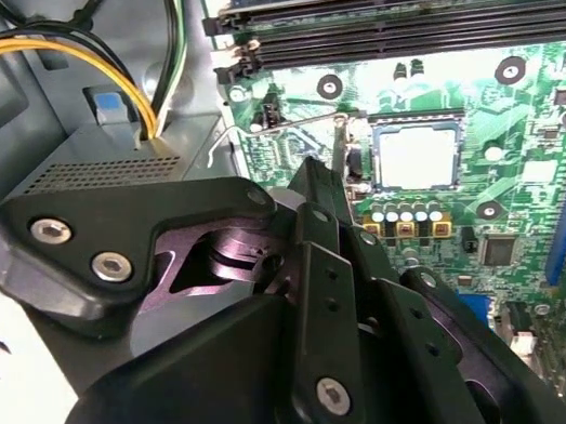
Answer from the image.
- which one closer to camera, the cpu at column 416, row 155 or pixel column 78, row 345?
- The closer one is pixel column 78, row 345.
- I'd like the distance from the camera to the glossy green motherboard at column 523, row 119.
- Maybe 18.7 cm.
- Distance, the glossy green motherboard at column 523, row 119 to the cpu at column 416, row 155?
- It's about 4.8 cm.
